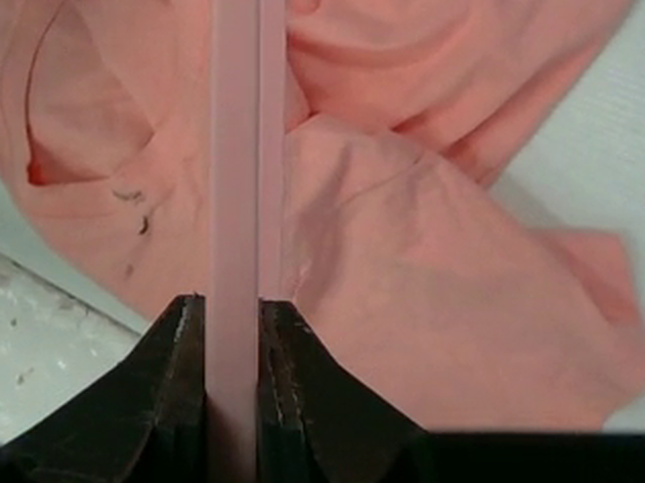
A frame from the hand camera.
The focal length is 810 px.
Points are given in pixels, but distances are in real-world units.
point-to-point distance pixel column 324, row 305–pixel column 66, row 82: 191 mm
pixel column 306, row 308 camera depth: 436 mm
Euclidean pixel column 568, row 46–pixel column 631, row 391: 174 mm
